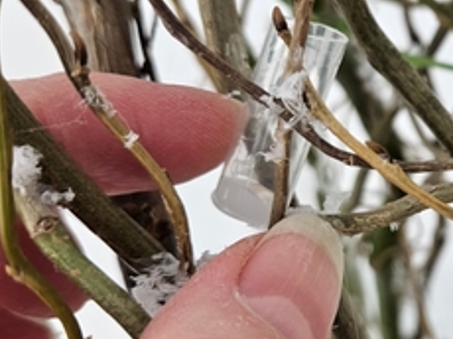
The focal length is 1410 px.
> Of the spot at (46, 202) and the spot at (65, 111), which has the smaller depth?
the spot at (46, 202)
> How far off is the small glass vial @ (262, 127) from whoever took this picture, in cm?
about 18.6cm
> From this vantage point, how far off is the spot at (125, 180), in cm?
about 19.4cm
